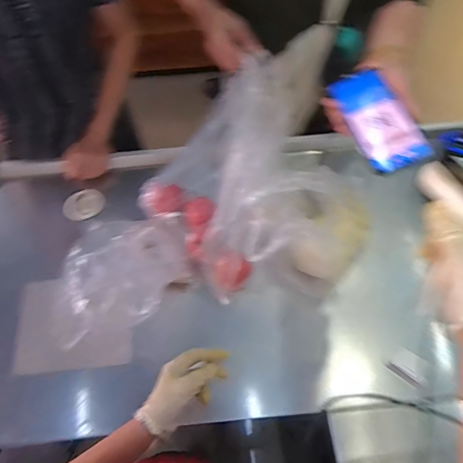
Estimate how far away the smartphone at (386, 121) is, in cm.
52.6
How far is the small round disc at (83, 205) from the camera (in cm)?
79.5
